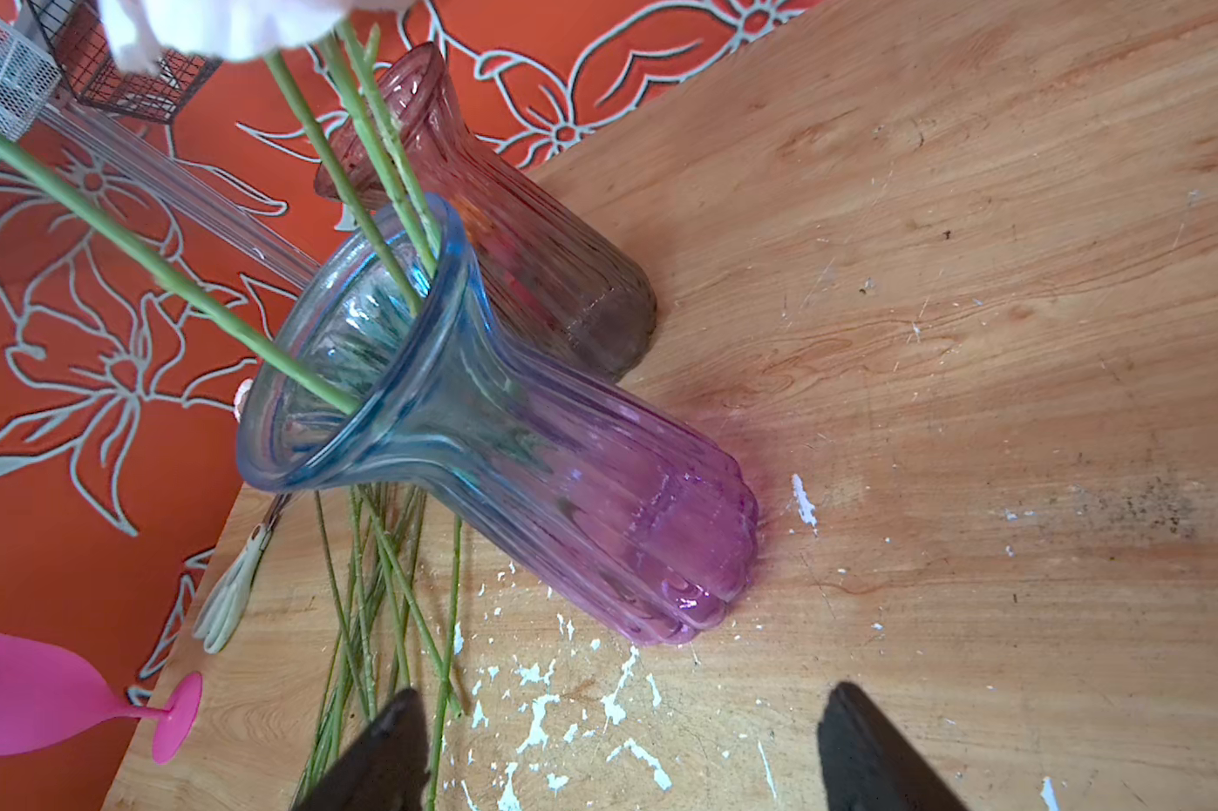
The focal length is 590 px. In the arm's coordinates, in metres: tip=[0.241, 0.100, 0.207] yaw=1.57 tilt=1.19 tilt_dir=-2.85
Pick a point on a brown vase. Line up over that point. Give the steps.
Brown vase: at (535, 254)
Going straight down, the gripper lands at: (923, 780)
Gap right in the image ≈ -0.126 m
Gap up in the image ≈ 0.256 m
Image right, in the arm's axes = (cos(yaw), sin(yaw)) = (cos(1.57), sin(1.57)) = (0.001, 1.000)
Image up, in the arm's axes = (-sin(yaw), cos(yaw)) = (-1.000, 0.001)
Move = gap right × image right + gap up × image up = -0.126 × (0.001, 1.000) + 0.256 × (-1.000, 0.001) = (-0.256, -0.126) m
New position = tip + move = (0.241, 0.100) + (-0.256, -0.126) = (-0.015, -0.026) m
Distance to move = √((-0.256)² + (-0.126)²) = 0.285 m
Already lined up (within 0.02 m)? 0.285 ≥ 0.02, so no
